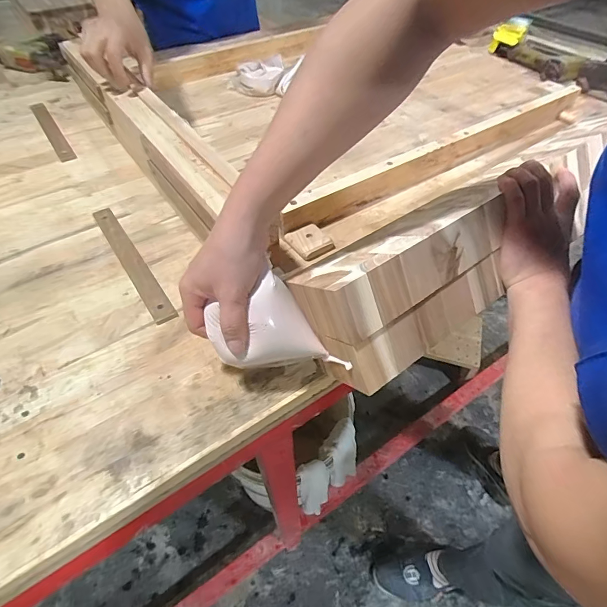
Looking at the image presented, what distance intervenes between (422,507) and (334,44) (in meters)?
1.134

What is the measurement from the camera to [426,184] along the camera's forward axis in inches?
25.59

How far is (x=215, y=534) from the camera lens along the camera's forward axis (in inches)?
40.96

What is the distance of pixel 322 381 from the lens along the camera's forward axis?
1.368ft

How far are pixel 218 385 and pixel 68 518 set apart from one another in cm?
16.3

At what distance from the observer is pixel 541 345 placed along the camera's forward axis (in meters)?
0.333

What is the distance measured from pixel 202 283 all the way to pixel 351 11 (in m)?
0.233

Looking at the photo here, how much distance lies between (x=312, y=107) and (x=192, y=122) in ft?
1.886

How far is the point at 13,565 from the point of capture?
30.8 cm

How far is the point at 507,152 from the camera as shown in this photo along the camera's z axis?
736 millimetres

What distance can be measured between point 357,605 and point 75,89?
1302 millimetres

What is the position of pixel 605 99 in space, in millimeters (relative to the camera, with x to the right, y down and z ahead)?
(643, -434, 850)

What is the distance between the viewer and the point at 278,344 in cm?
36.3

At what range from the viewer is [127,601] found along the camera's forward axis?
0.944 m

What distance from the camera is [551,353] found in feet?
1.053

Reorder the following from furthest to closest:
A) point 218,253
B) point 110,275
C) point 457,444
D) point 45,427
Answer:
point 457,444 → point 110,275 → point 45,427 → point 218,253

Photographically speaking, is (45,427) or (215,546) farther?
(215,546)

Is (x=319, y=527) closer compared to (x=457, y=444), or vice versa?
(x=319, y=527)

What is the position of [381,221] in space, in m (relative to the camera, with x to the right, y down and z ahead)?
(0.114, -0.120, 0.589)

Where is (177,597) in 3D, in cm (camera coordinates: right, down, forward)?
(-30.1, 70.3, 95.7)

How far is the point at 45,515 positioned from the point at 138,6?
41.16 inches

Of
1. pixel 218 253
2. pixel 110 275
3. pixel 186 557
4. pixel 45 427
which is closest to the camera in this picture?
pixel 218 253

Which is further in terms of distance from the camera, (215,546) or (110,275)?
(215,546)
